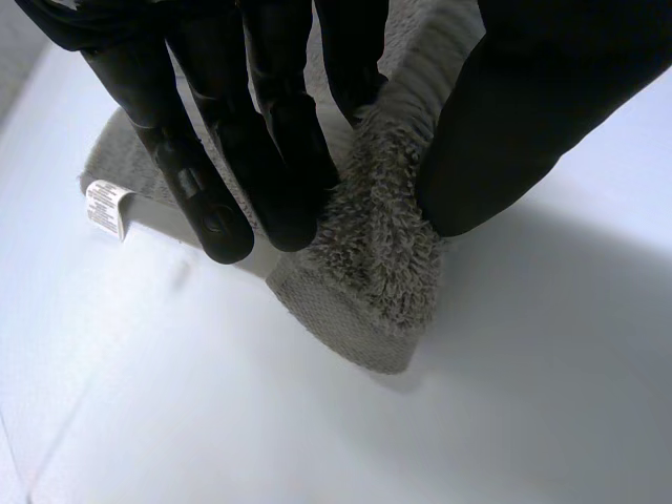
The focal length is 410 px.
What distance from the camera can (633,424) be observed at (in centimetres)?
22.8

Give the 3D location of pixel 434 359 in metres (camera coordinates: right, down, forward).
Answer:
(0.065, 0.070, 0.276)

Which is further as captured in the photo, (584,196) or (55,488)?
(55,488)

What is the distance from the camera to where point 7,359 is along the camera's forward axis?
1.385 feet

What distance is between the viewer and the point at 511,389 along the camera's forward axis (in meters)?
0.254

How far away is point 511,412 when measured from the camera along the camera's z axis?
0.251m

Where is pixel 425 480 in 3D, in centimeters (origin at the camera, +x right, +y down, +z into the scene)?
(5.6, 14.2, 25.8)

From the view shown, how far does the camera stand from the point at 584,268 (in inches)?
10.15

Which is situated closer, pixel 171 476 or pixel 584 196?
pixel 584 196

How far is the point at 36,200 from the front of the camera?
48.7 centimetres

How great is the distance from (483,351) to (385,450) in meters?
0.092

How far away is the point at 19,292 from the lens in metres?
0.448

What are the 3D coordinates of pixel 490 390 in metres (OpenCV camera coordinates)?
(0.097, 0.085, 0.258)

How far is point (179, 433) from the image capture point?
331 millimetres

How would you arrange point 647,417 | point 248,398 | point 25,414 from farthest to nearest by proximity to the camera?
point 25,414
point 248,398
point 647,417

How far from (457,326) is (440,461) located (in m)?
0.086

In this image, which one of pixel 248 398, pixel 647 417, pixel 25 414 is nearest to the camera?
pixel 647 417

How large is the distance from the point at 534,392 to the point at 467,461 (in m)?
0.059

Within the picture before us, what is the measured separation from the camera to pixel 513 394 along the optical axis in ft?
0.831

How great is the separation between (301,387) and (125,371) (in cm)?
17.4

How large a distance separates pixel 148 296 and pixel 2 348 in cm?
19.3

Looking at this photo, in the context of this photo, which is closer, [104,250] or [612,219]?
[612,219]

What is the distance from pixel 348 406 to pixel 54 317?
327 millimetres
